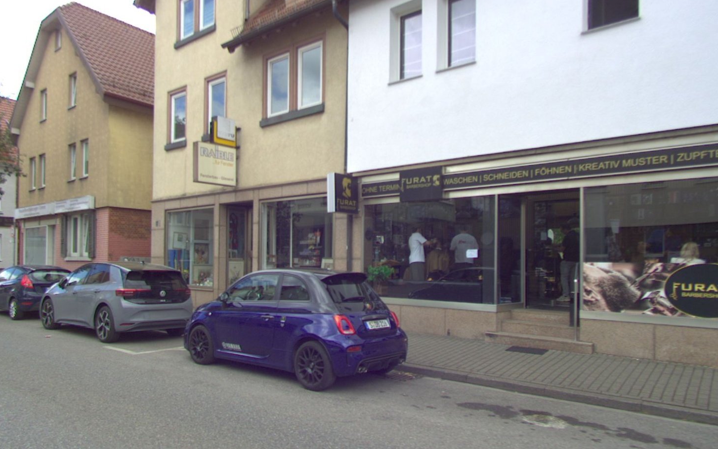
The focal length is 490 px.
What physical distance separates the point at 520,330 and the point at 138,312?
6.97 metres

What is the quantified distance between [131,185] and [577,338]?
53.4 ft

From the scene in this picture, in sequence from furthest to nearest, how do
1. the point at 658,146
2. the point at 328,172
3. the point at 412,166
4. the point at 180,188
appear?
the point at 180,188, the point at 328,172, the point at 412,166, the point at 658,146

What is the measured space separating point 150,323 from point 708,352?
8.99 meters

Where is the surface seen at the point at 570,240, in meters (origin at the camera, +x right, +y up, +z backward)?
(4.68, -0.35, -11.43)

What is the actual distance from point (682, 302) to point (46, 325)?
481 inches

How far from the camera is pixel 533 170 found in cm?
859

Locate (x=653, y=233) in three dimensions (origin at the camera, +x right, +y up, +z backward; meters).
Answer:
(6.68, -0.21, -11.91)

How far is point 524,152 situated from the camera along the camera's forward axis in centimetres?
874

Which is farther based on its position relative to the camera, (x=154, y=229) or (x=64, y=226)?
(x=64, y=226)

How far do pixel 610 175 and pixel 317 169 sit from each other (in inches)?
238

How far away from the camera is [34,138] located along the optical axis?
2213 centimetres

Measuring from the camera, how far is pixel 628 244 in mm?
7846

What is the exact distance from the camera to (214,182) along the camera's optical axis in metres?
12.6

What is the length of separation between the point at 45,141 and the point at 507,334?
2164cm

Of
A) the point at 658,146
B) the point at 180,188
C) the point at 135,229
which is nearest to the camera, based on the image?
the point at 658,146

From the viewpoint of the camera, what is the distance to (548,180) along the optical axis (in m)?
8.54

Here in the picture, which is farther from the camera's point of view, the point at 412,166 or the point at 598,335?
the point at 412,166

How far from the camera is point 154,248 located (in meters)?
15.6

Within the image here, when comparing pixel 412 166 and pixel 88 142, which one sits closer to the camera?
pixel 412 166

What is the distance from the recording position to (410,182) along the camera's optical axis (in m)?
9.84

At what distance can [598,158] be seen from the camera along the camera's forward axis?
8069 mm

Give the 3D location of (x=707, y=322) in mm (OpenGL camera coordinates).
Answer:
(4788, -1322, -7210)
